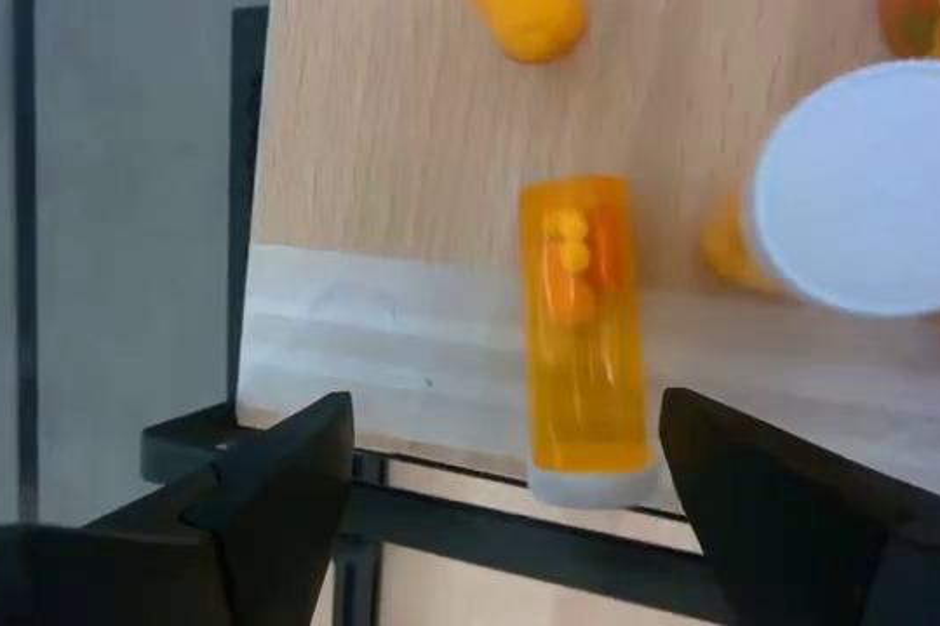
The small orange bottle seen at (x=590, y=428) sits 1.6 cm from the gripper's fingertips.
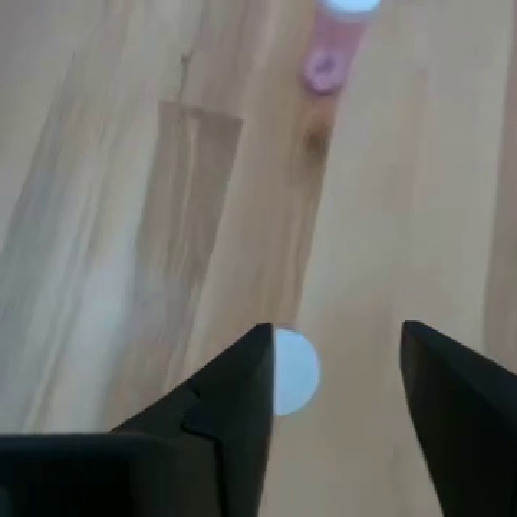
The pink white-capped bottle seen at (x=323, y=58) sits 15.5 cm from the gripper's fingertips.
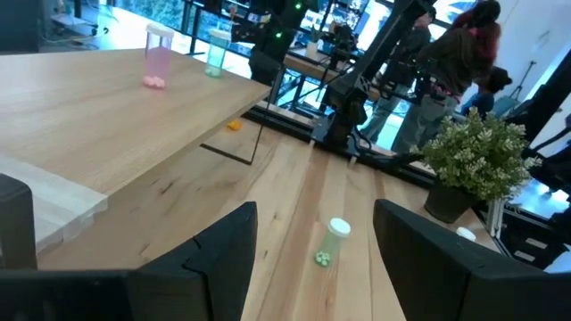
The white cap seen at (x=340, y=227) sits 25.1 cm from the gripper's fingertips.
